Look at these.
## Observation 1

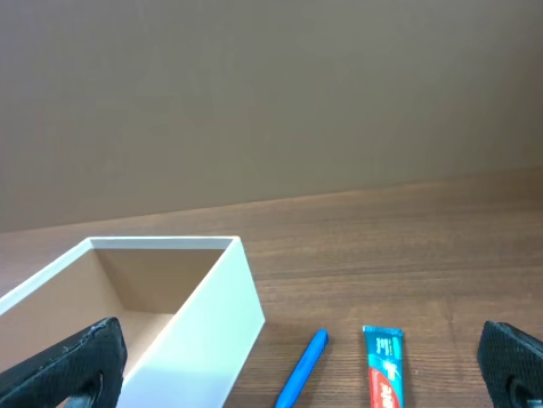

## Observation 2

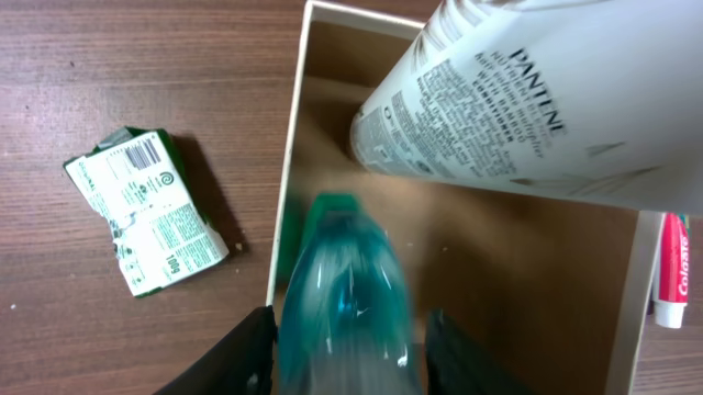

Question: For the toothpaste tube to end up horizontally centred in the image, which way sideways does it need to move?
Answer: Left.

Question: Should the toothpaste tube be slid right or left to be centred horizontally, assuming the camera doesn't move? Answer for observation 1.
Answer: Left.

